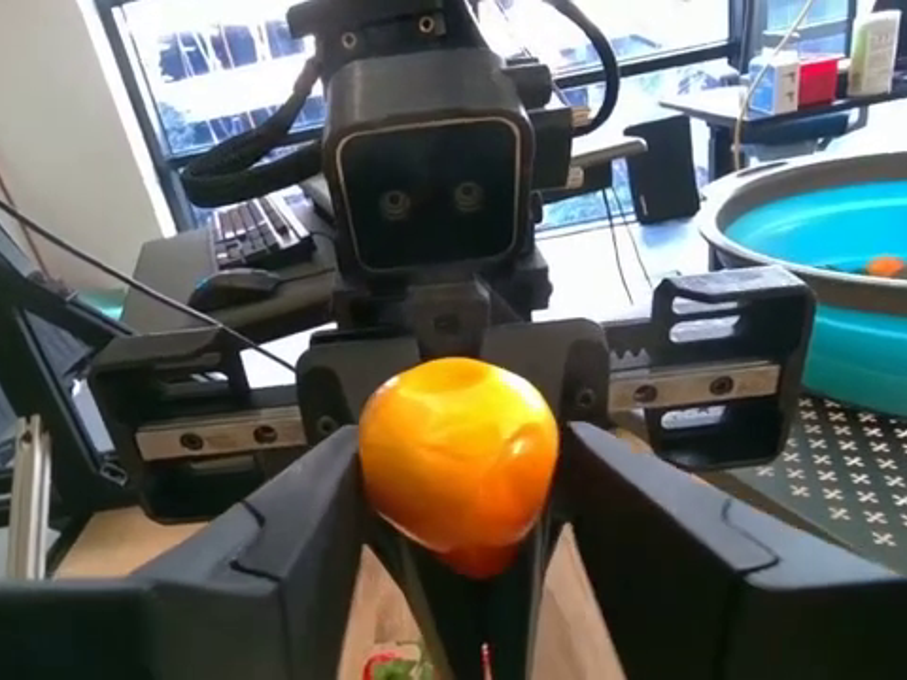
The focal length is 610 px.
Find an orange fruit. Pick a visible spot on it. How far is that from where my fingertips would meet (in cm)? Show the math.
Where the fingertips would meet: pixel (475, 442), depth ~ 10.9 cm
Orange fruit: pixel (456, 424), depth ~ 9.0 cm
Ahead = object depth - fingertip depth = 9.0 - 10.9 = -1.9 cm
Right of the fingertips ~ -0.5 cm
Down from the fingertips ~ -0.6 cm
Total distance = sqrt(ahead**2 + right**2 + down**2) = sqrt((-1.9)**2 + (-0.5)**2 + (-0.6)**2) = 2.1 cm
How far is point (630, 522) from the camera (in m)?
0.08
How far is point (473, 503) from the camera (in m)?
0.09
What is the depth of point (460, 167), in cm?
14.7
